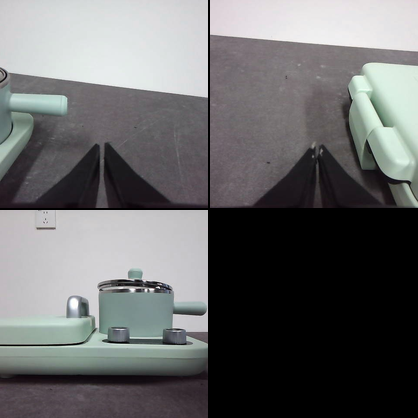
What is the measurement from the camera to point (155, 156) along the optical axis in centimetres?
38.0

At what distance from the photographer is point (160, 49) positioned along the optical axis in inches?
27.02

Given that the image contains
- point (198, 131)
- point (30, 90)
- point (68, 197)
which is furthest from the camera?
point (30, 90)

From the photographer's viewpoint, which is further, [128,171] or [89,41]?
[89,41]

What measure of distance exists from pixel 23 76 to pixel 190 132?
586mm

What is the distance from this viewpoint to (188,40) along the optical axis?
0.669 meters

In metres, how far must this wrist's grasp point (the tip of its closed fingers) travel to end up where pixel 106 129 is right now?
0.327

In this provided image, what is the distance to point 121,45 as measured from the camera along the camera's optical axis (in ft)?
2.255

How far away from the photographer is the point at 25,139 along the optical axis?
307mm

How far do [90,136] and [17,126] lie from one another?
15.3cm

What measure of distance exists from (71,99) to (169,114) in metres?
0.288

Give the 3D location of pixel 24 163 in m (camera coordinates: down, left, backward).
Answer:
(0.097, 0.130, -0.320)

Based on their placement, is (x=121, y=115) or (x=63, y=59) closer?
(x=121, y=115)

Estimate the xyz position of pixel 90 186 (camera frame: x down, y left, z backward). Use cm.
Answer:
(3.6, 0.6, -8.5)

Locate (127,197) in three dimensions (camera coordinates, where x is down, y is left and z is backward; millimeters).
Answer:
(33, -8, -69)

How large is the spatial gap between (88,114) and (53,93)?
0.549 feet

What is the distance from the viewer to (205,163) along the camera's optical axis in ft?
1.247

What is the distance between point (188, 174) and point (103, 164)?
0.150 meters

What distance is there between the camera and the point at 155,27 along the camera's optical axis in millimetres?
658

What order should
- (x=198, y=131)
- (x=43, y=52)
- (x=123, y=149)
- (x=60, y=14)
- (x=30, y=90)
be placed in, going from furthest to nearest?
(x=43, y=52)
(x=60, y=14)
(x=30, y=90)
(x=198, y=131)
(x=123, y=149)

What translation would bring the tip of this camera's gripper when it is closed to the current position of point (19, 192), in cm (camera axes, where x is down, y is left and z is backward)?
(9.2, 11.5, -14.5)

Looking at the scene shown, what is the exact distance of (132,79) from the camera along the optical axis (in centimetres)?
73.4

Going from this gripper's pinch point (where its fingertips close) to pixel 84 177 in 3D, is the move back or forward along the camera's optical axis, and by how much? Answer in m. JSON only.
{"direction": "back", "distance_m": 0.042}

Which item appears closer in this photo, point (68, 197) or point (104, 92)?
point (68, 197)

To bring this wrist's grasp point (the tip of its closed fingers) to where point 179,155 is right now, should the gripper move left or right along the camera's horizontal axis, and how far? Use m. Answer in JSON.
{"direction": "right", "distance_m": 0.150}

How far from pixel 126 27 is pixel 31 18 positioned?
0.327 m

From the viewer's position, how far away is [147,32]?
2.185ft
